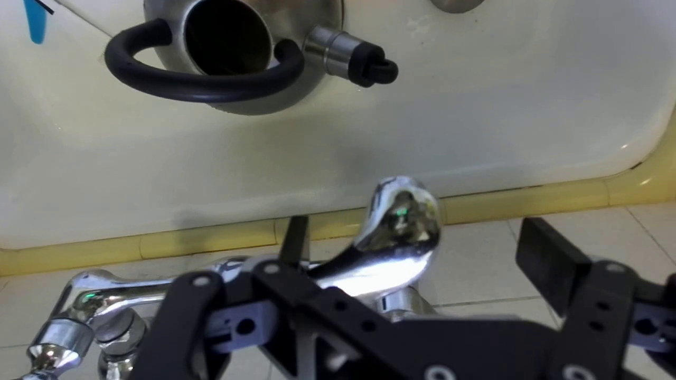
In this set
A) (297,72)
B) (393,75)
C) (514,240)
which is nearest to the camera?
(297,72)

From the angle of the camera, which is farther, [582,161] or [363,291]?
[582,161]

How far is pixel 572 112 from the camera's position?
0.399 meters

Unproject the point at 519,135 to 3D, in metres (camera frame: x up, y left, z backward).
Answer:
(0.059, -0.187, -0.406)

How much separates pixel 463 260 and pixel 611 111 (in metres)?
0.204

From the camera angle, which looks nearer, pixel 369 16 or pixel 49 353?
pixel 49 353

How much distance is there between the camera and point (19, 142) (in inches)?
18.70

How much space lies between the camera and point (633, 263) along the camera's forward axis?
0.322 metres

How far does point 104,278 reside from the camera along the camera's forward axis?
26.4 cm

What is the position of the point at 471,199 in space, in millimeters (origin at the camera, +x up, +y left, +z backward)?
(-8, -130, -387)

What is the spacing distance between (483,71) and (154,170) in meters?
0.409

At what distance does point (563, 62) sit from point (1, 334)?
638 millimetres

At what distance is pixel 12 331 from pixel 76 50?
31.0cm

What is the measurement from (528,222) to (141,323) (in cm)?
27.2

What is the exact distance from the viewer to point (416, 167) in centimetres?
40.5

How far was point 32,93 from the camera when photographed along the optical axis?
1.575 ft

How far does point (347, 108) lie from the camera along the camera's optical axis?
48.6cm

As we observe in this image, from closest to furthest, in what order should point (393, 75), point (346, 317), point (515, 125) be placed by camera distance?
point (346, 317)
point (393, 75)
point (515, 125)

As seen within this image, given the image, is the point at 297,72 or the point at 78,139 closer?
the point at 297,72

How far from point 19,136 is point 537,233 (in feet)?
1.896

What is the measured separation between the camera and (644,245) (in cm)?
33.4

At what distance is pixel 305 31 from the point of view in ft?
1.114

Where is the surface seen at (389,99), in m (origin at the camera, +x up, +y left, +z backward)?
(0.114, -0.060, -0.479)
